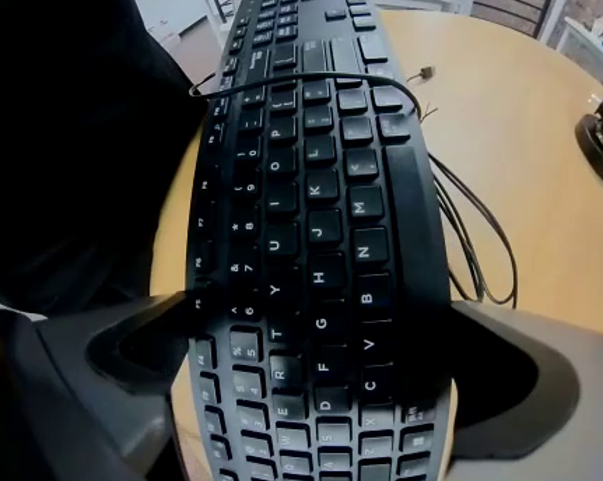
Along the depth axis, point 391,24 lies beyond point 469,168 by 4 in.
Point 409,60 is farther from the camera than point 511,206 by 3 in.
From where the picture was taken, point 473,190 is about 6 in away.
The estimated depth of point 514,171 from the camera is 6 in.
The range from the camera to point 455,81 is 8 in.
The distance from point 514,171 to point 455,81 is 6 in.
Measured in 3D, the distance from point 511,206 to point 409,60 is 10 in.
